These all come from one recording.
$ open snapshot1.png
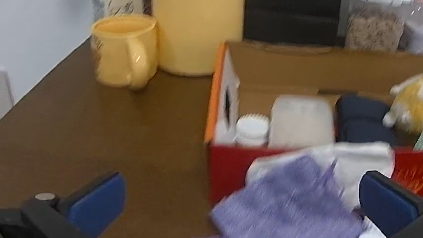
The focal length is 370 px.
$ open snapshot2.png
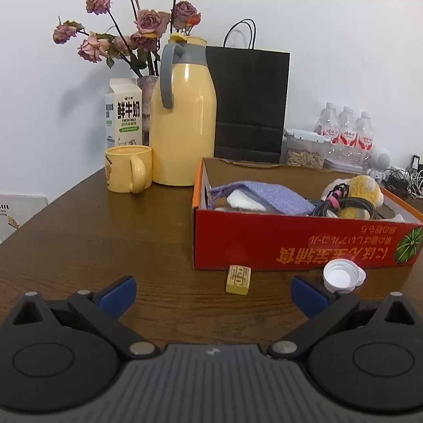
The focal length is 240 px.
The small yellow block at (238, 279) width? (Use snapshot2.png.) The small yellow block at (238, 279): about 2.2 cm.
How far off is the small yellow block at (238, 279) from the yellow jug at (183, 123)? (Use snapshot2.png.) Looks like 32.3 cm.
